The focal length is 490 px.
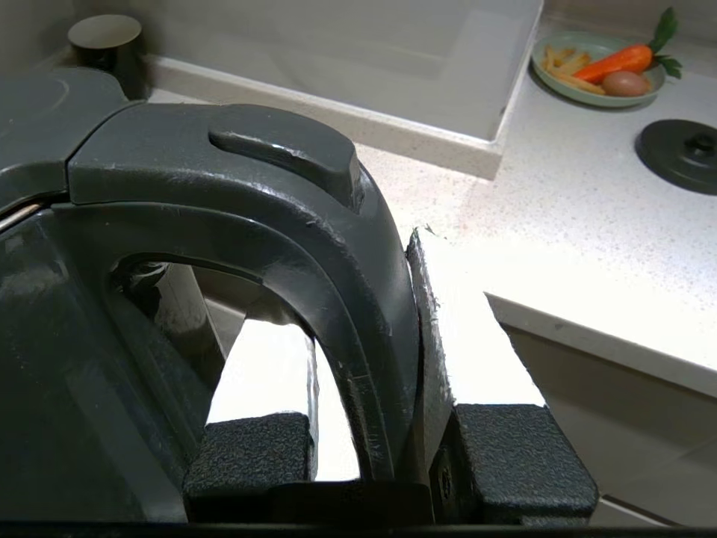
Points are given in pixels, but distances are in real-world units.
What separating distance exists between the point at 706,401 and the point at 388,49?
512mm

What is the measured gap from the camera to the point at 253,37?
1.973ft

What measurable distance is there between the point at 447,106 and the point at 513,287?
0.747 ft

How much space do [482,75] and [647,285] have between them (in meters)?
0.29

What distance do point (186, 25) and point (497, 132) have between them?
0.42 m

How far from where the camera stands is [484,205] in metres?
0.60

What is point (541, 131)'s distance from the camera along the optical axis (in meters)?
0.71

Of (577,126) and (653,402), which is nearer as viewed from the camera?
(653,402)

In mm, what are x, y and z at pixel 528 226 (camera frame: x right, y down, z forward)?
(193, -49, 583)

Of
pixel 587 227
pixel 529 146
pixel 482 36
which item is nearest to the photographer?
pixel 482 36

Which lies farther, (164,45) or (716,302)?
(164,45)

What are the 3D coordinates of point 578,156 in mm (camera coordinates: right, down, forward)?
(289, -149, 676)

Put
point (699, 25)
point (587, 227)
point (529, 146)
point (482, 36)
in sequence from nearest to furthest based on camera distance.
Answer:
1. point (482, 36)
2. point (587, 227)
3. point (529, 146)
4. point (699, 25)

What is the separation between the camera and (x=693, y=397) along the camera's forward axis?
21.46 inches

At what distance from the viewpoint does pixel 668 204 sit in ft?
2.07

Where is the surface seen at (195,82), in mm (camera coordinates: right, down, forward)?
(-230, -261, 664)

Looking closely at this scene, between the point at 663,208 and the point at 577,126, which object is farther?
the point at 577,126

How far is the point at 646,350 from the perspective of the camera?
0.50m

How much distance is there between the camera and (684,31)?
821mm

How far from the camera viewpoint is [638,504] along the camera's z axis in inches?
29.67

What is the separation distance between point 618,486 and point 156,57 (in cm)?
91.0

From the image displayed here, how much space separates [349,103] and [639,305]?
1.326 ft

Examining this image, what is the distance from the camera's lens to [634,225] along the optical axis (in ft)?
1.97
